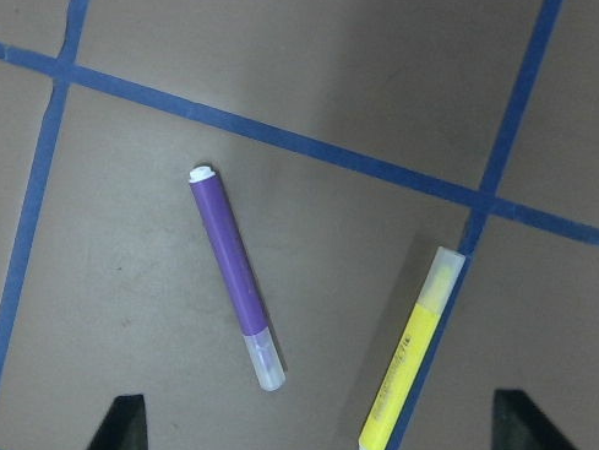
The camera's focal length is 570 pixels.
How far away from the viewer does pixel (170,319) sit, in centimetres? 33.3
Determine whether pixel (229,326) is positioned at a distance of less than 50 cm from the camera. Yes
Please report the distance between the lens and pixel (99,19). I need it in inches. 11.6
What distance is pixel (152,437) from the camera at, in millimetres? 349
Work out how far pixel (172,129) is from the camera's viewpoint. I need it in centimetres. 30.9
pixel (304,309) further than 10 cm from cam Yes
